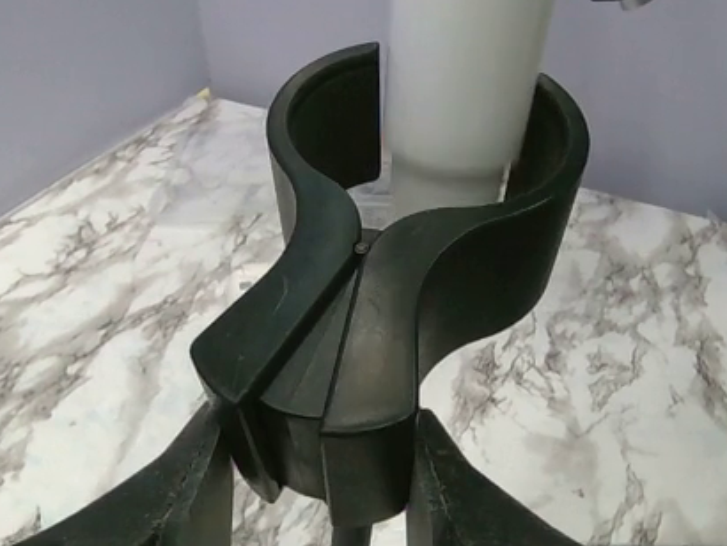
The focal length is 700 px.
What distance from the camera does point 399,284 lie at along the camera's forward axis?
0.127 meters

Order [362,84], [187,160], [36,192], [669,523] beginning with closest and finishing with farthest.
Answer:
[362,84], [669,523], [36,192], [187,160]

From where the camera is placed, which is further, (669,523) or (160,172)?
(160,172)

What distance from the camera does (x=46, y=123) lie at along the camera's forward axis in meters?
0.741

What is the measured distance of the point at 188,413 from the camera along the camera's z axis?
50.3cm

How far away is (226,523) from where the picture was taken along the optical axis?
4.51 inches

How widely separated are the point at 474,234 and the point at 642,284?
0.569 m

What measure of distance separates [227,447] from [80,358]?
0.471m

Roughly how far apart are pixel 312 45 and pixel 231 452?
83.0cm

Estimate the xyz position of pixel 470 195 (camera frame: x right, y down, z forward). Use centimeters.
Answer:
(2.4, -1.7, 15.7)

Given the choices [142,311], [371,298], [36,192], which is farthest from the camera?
[36,192]

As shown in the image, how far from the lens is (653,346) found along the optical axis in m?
0.580

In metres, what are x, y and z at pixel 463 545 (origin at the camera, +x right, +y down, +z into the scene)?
(0.011, 0.030, 0.074)

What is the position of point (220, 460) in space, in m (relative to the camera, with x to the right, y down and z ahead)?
(-0.024, 0.031, 0.114)

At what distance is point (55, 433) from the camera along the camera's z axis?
48.4cm

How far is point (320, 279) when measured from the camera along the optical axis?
129 mm

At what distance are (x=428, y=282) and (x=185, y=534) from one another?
0.065m

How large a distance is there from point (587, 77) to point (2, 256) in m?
0.624

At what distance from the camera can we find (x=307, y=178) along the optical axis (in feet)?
0.486

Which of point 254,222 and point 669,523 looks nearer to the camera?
point 669,523

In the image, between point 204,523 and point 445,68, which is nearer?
point 204,523

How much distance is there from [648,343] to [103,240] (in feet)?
1.674

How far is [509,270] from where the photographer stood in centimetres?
14.6
